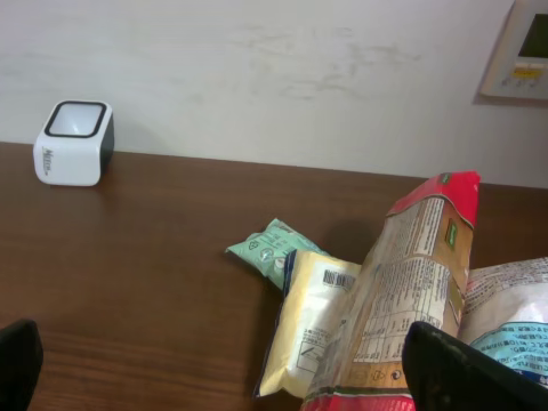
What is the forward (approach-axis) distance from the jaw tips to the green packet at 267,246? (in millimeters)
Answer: Estimated 243 millimeters.
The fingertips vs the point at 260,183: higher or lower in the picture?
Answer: In the picture, the fingertips appear lower than the point at 260,183.
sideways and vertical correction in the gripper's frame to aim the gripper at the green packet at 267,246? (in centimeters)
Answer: The gripper should go 4 centimeters right and 12 centimeters down.
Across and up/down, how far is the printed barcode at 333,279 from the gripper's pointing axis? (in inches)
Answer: It's 4 inches right and 4 inches down.
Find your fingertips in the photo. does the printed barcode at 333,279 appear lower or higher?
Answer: In the photo, the printed barcode at 333,279 appears higher than the fingertips.
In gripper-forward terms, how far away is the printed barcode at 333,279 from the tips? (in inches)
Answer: Close to 7 inches.
